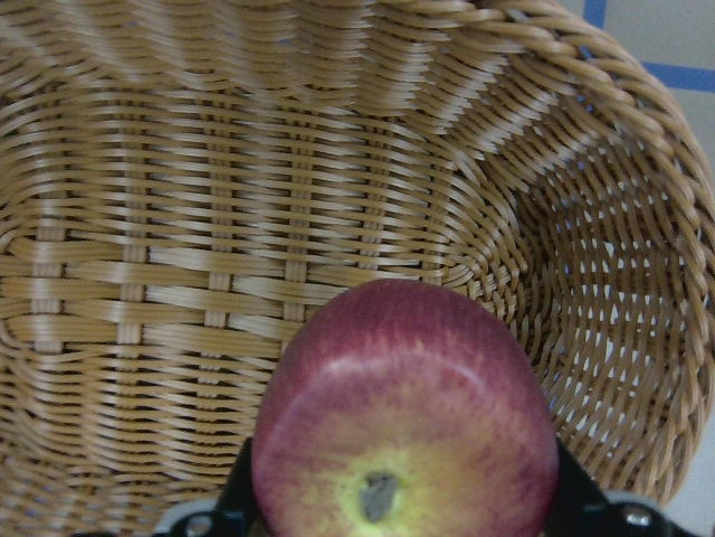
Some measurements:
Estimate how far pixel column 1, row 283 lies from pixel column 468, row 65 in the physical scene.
201 millimetres
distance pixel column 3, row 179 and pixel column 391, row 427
186 millimetres
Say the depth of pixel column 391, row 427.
121 millimetres
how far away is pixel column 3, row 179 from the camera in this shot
206 millimetres
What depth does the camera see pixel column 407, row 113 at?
217 millimetres
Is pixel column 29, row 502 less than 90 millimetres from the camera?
Nope
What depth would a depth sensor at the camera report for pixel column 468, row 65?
184 millimetres
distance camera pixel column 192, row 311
222 millimetres
